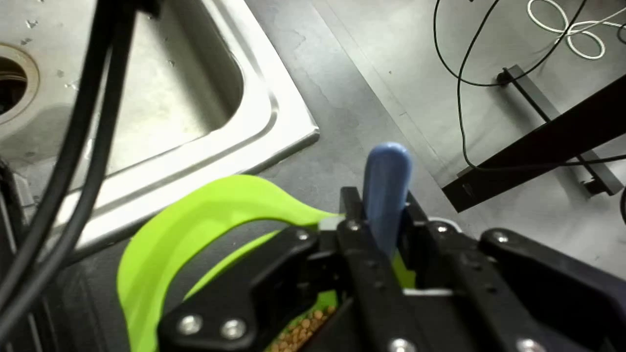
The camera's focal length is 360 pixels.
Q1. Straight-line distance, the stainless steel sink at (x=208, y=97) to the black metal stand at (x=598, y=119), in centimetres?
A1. About 48.9 cm, straight-line.

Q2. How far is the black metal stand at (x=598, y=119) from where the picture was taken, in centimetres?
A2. Depth: 46.2 cm.

